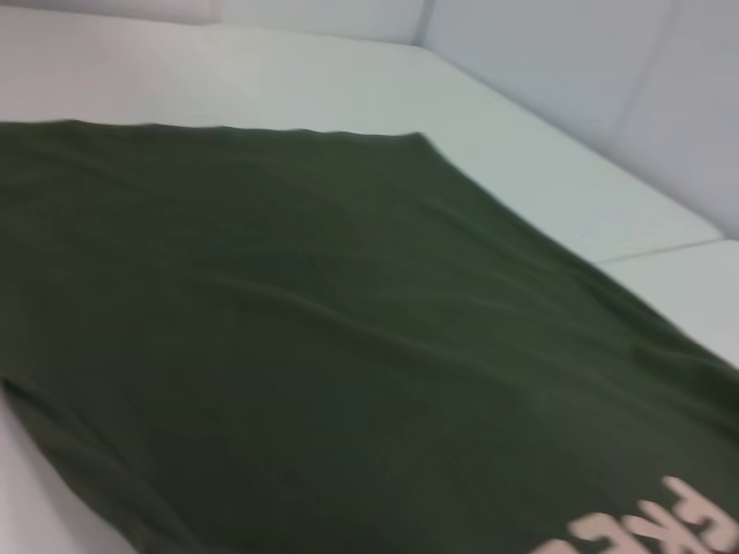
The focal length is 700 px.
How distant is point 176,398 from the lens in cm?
36.7

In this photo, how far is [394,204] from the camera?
63.8 cm

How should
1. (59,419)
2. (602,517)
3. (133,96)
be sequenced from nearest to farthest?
(59,419) < (602,517) < (133,96)

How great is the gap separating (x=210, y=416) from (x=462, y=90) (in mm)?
784

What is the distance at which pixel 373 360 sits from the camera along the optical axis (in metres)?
0.439

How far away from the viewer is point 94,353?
377 mm

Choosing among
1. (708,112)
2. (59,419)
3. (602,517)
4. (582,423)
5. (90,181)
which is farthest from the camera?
(708,112)

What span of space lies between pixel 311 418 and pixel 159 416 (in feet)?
0.260

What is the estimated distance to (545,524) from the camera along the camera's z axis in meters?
0.368

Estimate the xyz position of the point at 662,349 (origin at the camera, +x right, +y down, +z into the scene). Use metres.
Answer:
(0.227, 0.051, 0.536)

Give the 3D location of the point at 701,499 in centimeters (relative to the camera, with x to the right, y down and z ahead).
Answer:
(20.1, 12.9, 42.1)

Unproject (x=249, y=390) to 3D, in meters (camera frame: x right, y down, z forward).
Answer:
(-0.061, 0.060, 0.387)

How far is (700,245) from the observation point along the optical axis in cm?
79.0

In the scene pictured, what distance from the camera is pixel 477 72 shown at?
110.5 cm

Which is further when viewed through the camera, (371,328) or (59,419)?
(371,328)

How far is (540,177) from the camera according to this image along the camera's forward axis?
0.819 m

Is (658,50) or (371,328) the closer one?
(371,328)

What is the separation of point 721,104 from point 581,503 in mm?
647

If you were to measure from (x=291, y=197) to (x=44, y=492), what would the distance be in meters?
0.339

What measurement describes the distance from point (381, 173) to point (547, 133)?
0.390 m

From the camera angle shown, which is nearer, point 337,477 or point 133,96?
point 337,477

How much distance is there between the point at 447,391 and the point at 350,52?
27.91 inches

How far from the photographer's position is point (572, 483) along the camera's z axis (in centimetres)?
39.9
